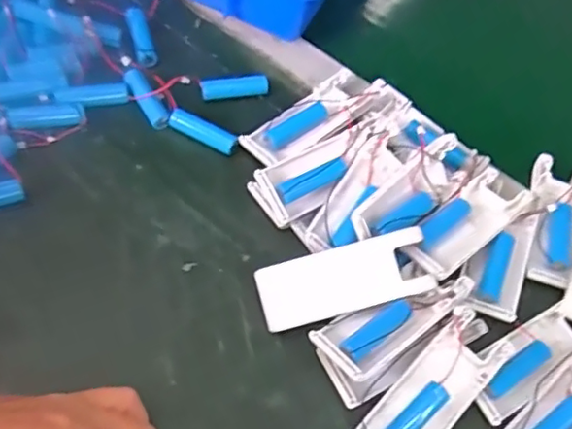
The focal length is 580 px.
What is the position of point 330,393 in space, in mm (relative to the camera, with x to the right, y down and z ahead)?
(26, 105, 341)

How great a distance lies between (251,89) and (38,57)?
156 mm

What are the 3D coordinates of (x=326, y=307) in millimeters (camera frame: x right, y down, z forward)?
(24, 55, 348)

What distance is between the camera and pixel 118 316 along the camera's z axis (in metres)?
0.353

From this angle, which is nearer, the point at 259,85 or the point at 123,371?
the point at 123,371

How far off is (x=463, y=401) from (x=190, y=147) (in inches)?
9.60

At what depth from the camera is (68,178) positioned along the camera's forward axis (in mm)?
379

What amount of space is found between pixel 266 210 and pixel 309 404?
0.127 m

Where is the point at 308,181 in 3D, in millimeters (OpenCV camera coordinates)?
(14, -22, 376)

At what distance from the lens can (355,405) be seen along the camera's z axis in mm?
334

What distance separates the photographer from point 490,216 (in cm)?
39.3

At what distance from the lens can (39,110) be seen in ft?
1.307

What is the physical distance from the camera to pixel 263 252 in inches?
14.95

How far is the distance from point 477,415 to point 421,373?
0.132 feet

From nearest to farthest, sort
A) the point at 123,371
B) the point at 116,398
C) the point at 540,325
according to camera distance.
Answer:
the point at 116,398 < the point at 123,371 < the point at 540,325

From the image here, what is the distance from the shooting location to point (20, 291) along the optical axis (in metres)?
0.350

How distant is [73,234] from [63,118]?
0.286ft

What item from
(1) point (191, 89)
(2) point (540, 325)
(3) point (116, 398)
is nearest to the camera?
(3) point (116, 398)

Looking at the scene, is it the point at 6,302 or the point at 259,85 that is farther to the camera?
the point at 259,85

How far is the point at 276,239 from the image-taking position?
38.4cm

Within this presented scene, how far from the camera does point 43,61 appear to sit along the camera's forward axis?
1.392ft

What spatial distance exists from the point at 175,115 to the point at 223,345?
0.160 metres

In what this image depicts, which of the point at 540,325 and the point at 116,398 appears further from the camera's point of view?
the point at 540,325
